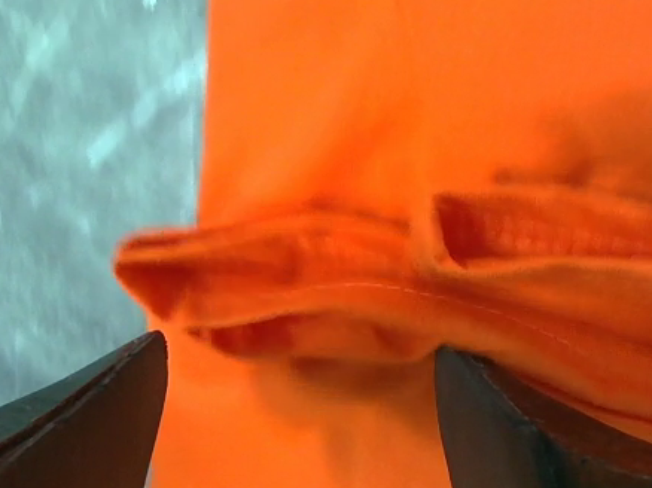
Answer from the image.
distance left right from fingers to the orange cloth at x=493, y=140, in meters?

Best guess: 0.041 m right.

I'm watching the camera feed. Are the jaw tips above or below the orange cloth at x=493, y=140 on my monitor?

In the image, the jaw tips are below the orange cloth at x=493, y=140.

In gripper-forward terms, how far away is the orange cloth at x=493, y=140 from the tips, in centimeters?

Still 1.8 cm.

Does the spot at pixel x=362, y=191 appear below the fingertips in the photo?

No.

